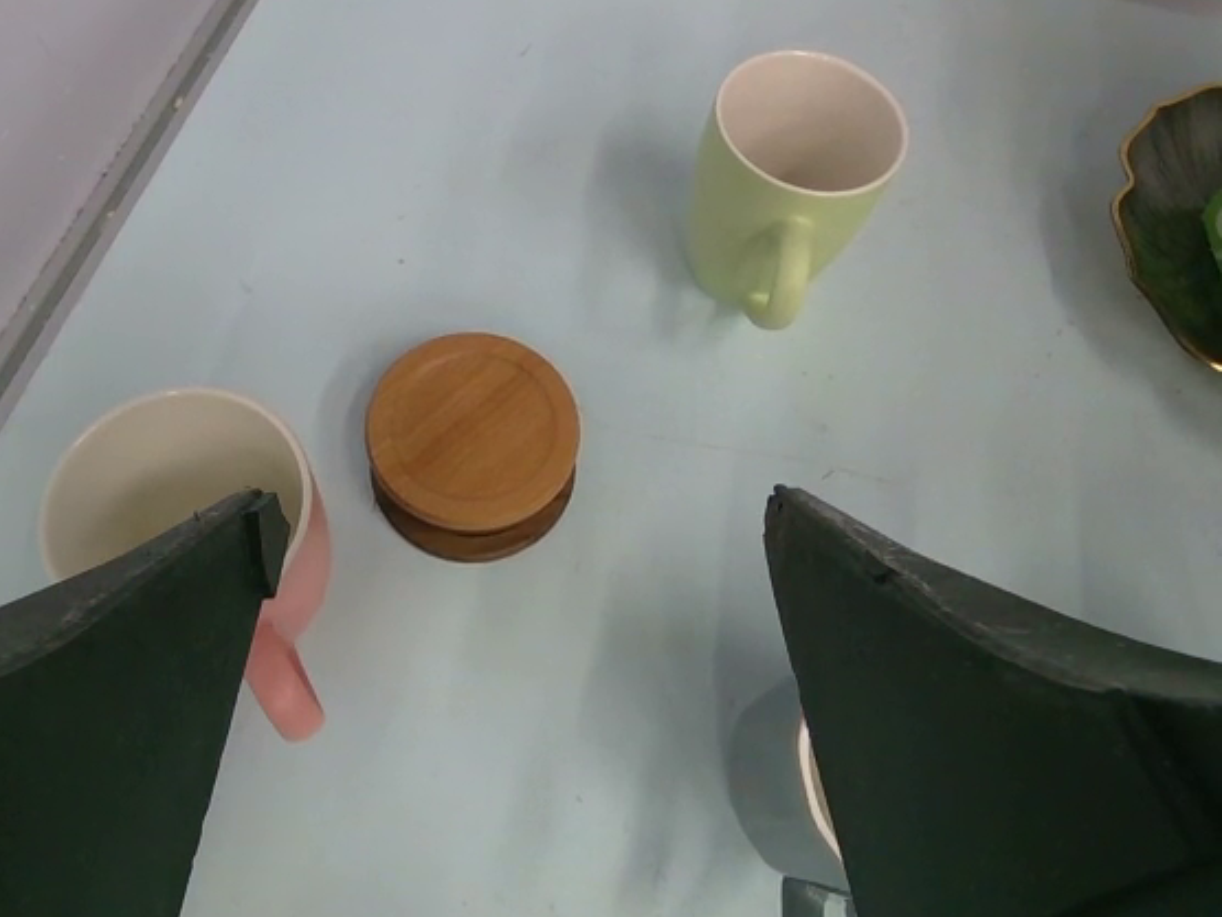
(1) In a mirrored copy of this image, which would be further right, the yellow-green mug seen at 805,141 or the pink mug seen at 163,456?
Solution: the pink mug
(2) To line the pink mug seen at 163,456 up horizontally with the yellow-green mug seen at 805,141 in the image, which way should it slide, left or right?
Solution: right
